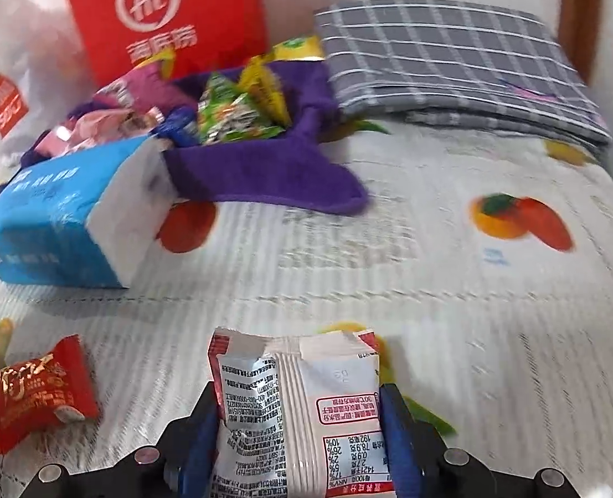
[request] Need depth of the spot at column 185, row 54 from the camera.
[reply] Estimated at 35cm.
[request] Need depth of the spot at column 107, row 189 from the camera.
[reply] Estimated at 16cm.
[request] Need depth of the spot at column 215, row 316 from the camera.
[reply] Estimated at 16cm.
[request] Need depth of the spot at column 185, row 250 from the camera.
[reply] Estimated at 20cm.
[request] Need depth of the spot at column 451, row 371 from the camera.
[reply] Estimated at 13cm.
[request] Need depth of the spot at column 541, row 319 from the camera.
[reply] Estimated at 14cm.
